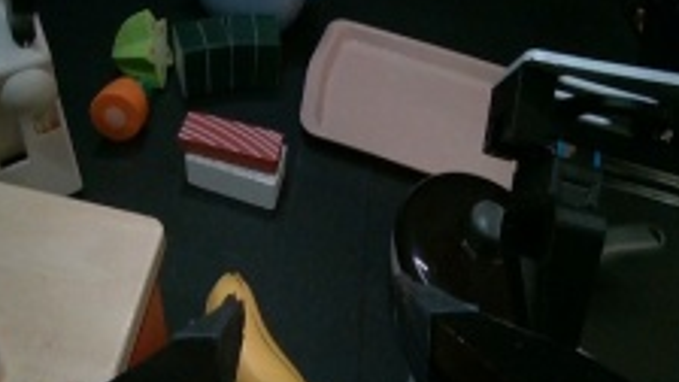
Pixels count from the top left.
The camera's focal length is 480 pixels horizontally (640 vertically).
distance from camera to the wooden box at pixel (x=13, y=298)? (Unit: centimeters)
Roughly 18.0cm.
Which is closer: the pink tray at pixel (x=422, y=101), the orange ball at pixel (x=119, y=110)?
The orange ball is closest.
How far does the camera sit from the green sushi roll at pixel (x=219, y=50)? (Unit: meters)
I'd say 0.412m.
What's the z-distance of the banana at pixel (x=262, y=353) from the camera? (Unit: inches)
Roughly 10.8in from the viewpoint.
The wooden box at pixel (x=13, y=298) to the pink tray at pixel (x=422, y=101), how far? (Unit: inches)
They're about 15.3in apart.
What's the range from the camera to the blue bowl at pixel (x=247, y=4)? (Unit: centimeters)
Somewhere near 45.6cm.
